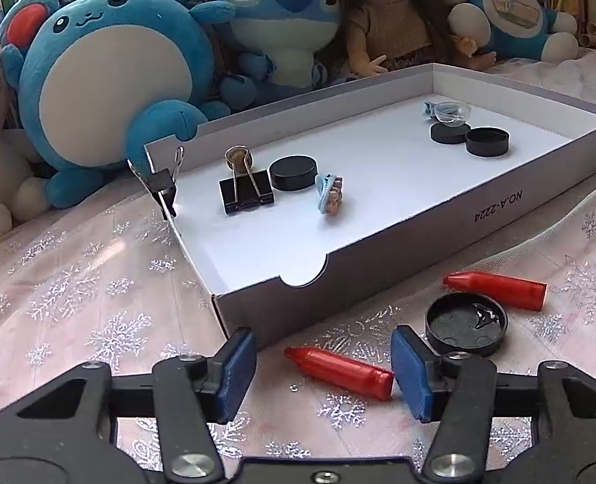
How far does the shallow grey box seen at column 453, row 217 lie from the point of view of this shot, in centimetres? 19.8 centimetres
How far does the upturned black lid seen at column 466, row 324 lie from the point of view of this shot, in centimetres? 16.9 centimetres
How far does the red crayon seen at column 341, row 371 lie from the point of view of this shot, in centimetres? 15.5 centimetres
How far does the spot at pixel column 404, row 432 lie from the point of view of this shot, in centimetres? 13.7 centimetres
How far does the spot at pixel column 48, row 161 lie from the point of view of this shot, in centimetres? 38.9 centimetres
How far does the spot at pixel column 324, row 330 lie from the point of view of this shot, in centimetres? 18.6 centimetres
